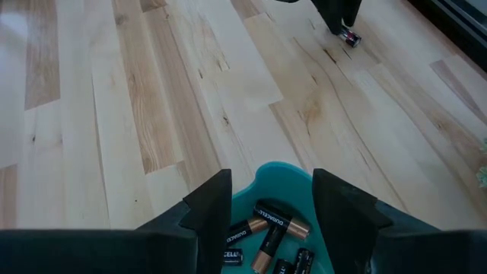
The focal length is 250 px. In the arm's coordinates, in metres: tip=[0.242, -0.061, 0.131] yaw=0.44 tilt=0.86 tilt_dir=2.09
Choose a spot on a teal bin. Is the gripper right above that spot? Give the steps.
Teal bin: pixel (281, 183)
Spot straight below the gripper: (271, 225)
Error right in the picture: about 0.010 m
Error up in the picture: about 0.025 m
Picture right, in the arm's axes = (cos(yaw), sin(yaw)) = (cos(0.44), sin(0.44)) = (0.905, 0.426)
Picture up, in the arm's axes = (-sin(yaw), cos(yaw)) = (-0.426, 0.905)
Move = error right * picture right + error up * picture up = 0.010 * (0.905, 0.426) + 0.025 * (-0.426, 0.905) = (-0.002, 0.027) m
New position = tip + move = (0.242, -0.061) + (-0.002, 0.027) = (0.240, -0.034) m
Distance to move = sqrt((-0.002)^2 + 0.027^2) = 0.027 m
Lined up (within 0.02 m)? 0.027 >= 0.02, so no
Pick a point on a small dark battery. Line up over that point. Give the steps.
Small dark battery: pixel (232, 254)
Spot straight below the gripper: (271, 225)
Error right in the picture: about -0.035 m
Error up in the picture: about -0.022 m
Picture right, in the arm's axes = (cos(yaw), sin(yaw)) = (cos(0.44), sin(0.44)) = (0.905, 0.426)
Picture up, in the arm's axes = (-sin(yaw), cos(yaw)) = (-0.426, 0.905)
Move = error right * picture right + error up * picture up = -0.035 * (0.905, 0.426) + (-0.022) * (-0.426, 0.905) = (-0.022, -0.035) m
New position = tip + move = (0.242, -0.061) + (-0.022, -0.035) = (0.220, -0.096) m
Distance to move = sqrt((-0.022)^2 + (-0.035)^2) = 0.041 m
Lined up to begin with (within 0.02 m)? 0.041 >= 0.02, so no
